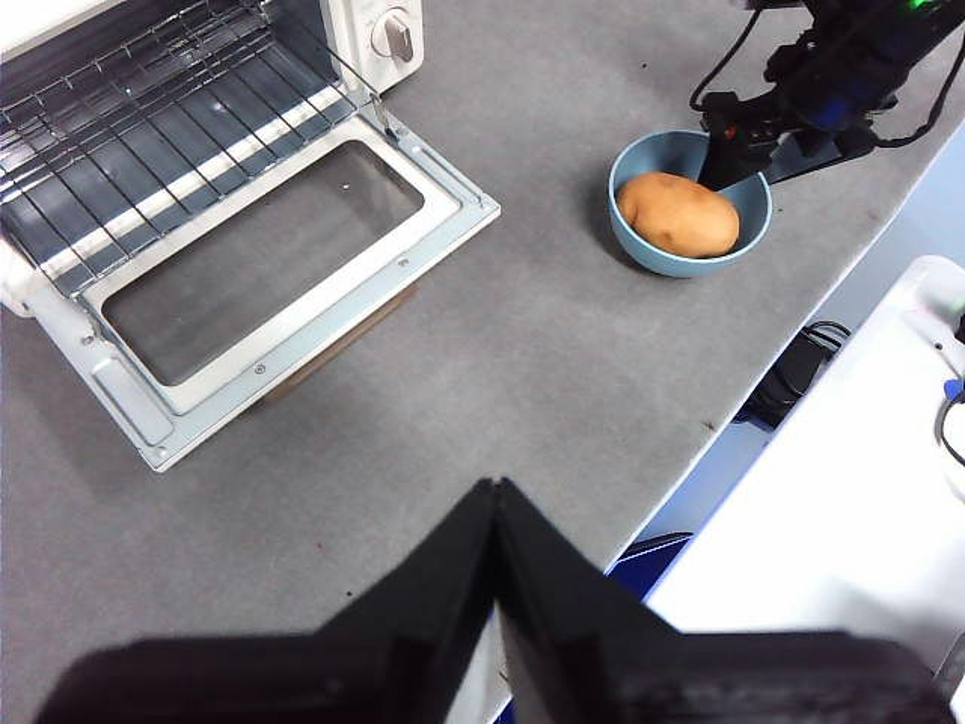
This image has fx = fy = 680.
* **axial distance tip to the potato at x=680, y=213:** 40.3 centimeters
* **lateral correction for the potato at x=680, y=213:** right
